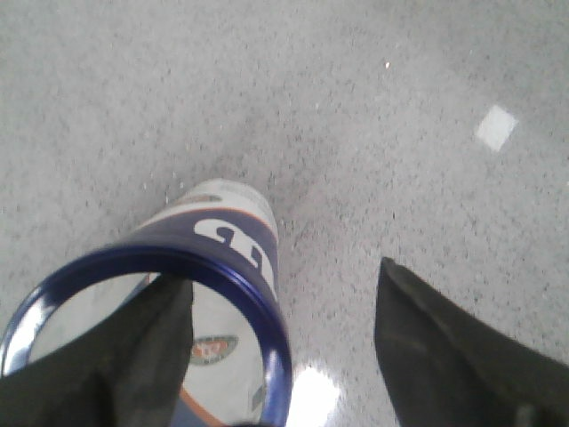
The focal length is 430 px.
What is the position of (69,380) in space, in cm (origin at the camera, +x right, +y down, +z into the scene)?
(-3.2, 2.8, 6.5)

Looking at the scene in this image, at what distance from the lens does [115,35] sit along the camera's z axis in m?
0.37

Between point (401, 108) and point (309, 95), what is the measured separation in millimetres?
84

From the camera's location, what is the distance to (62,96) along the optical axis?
34.8cm

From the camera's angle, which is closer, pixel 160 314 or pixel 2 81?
pixel 160 314

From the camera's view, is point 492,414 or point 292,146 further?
point 292,146

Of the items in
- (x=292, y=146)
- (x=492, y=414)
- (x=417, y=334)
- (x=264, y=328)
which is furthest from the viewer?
(x=292, y=146)

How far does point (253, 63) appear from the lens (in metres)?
0.38

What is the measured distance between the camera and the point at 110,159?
0.34 metres

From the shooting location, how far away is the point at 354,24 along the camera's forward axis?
413mm

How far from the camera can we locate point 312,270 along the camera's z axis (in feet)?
1.10

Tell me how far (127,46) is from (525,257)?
377 millimetres

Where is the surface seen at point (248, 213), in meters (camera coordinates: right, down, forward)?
(-0.018, 0.010, 0.216)

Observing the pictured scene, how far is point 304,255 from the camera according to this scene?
0.34m

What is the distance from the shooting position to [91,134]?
1.123 feet

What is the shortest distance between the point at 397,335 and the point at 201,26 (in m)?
0.35

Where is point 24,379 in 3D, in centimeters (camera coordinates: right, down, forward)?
(-3.9, 2.8, 6.6)

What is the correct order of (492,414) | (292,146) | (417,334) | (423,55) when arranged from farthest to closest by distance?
1. (423,55)
2. (292,146)
3. (417,334)
4. (492,414)

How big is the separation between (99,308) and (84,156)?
0.767 ft

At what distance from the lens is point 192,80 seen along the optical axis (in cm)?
37.0

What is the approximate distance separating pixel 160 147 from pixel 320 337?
0.628ft

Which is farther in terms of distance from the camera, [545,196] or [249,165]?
[545,196]
